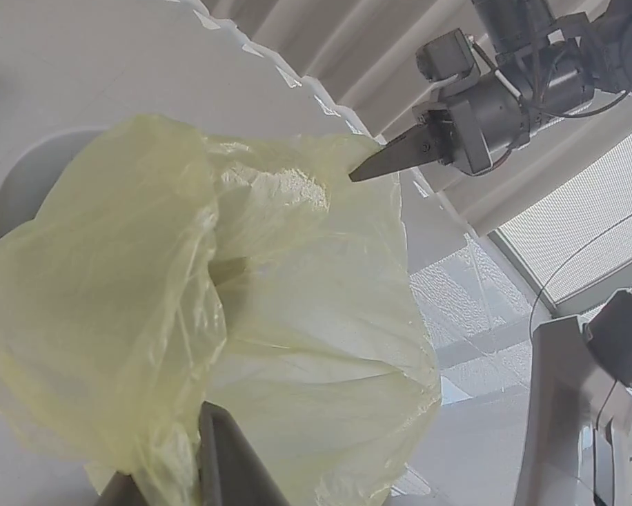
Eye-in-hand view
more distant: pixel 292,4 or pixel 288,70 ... Pixel 288,70
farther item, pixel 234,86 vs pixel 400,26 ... Pixel 400,26
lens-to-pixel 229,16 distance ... 1084 millimetres
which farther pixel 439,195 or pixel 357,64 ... Pixel 439,195
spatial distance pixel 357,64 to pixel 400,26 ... 200 millimetres
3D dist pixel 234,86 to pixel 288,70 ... 377 millimetres
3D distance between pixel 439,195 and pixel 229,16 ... 1128 millimetres
